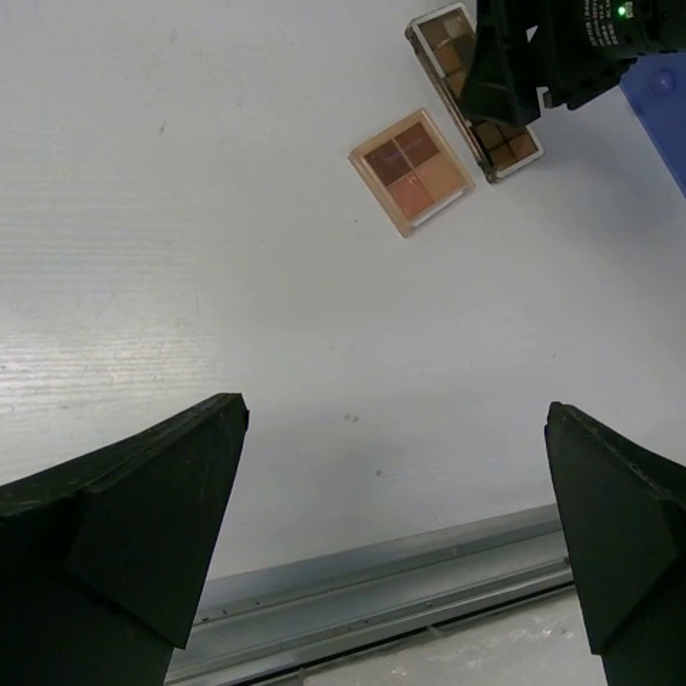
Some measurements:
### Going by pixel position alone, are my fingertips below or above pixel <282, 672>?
Above

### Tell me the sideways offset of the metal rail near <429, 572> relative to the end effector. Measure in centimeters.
1.6 cm right

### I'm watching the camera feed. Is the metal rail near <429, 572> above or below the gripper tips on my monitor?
Below

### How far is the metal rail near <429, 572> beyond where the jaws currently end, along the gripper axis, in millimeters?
Roughly 41 mm

